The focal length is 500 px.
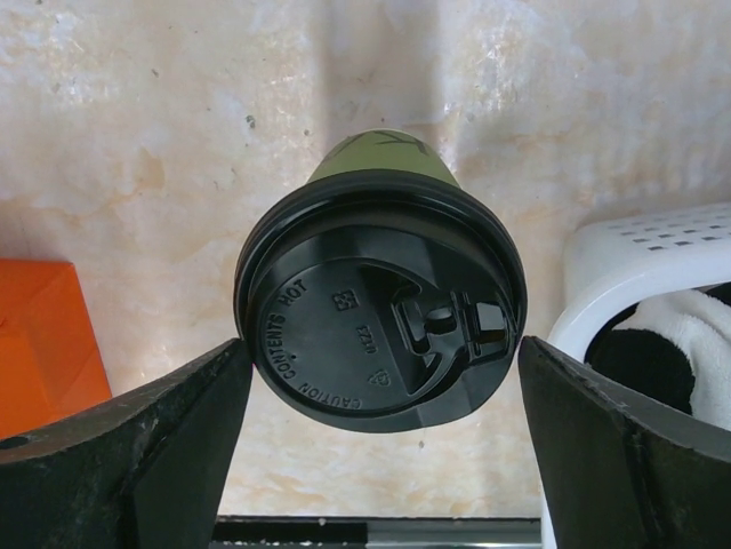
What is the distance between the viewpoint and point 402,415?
15.5cm

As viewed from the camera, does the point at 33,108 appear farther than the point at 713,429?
Yes

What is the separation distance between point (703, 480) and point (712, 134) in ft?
0.746

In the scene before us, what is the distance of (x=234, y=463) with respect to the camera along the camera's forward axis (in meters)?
0.358

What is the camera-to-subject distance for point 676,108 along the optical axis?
8.66 inches

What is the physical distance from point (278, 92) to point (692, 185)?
0.684 ft

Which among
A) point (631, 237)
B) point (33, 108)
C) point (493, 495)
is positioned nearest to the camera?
point (631, 237)

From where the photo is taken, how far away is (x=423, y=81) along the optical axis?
0.219m

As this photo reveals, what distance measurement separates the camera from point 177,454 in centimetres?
10.0

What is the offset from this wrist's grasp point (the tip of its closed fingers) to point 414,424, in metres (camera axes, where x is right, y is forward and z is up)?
(0.010, 0.008, -0.026)

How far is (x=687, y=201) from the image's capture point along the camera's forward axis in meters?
0.243

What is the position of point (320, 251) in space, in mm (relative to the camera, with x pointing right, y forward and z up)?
(-11, 126, 6)

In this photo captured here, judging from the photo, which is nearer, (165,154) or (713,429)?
(713,429)

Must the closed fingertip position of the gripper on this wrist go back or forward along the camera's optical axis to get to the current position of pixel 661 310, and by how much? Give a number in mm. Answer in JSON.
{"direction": "forward", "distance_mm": 48}

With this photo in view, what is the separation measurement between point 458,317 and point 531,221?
139 mm

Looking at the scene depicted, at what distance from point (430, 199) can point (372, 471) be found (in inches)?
11.11

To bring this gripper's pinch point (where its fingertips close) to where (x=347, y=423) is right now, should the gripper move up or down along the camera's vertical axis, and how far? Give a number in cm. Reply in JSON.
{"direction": "down", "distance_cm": 2.6}

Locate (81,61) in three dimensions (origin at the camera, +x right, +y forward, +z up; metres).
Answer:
(-0.123, 0.221, 0.092)

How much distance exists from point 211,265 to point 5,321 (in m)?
0.093

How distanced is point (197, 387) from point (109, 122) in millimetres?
177

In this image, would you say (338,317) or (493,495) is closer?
(338,317)

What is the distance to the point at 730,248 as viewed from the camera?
0.145 meters

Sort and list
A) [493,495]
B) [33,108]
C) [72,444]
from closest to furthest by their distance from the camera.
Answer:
[72,444] < [33,108] < [493,495]

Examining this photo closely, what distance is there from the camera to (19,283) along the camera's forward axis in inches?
10.11

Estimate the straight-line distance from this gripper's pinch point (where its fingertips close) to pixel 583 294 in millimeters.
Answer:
66

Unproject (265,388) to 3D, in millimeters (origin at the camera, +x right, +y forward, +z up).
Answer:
(-63, 319, -73)

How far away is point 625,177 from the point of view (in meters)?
0.238
